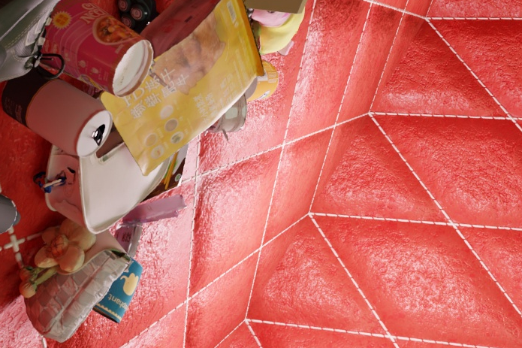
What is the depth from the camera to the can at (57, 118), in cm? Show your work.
Edge pixels: (6, 83), (106, 139)
True size parallel to the image plane ≈ 12.4 cm
Size in the image = √((106 - 6)² + (139 - 83)²) = 115 px
Focal length ≈ 690 px
Distance from the camera = focal length × true size / size in the image = 690 × 12.4 / 115 = 74.4 cm
